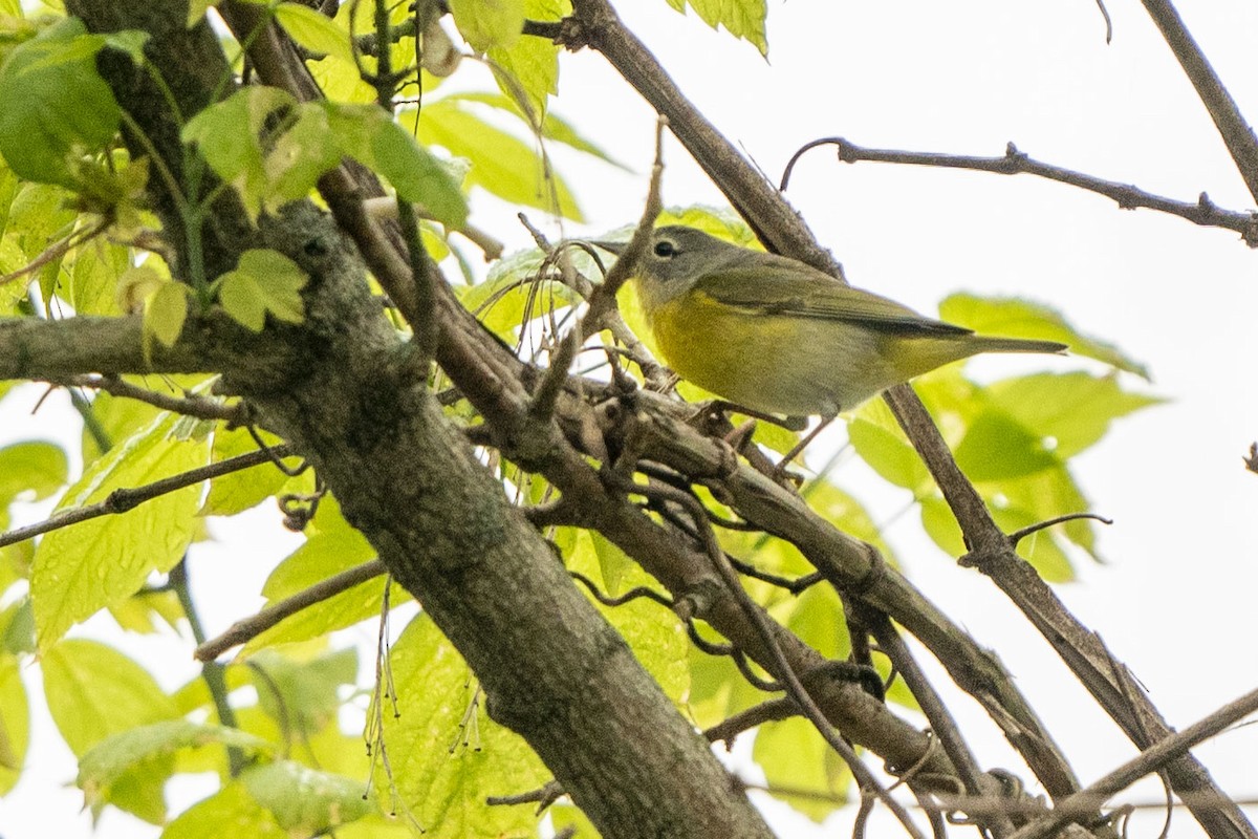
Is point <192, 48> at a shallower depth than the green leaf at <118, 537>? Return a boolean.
True
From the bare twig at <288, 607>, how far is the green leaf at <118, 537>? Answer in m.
0.067m.
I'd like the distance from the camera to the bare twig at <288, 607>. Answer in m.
0.449m.
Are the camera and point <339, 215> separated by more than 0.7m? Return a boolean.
False
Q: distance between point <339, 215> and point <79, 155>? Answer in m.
0.051m.
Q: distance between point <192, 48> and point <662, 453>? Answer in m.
0.140m.
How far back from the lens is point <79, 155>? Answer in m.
0.356m.
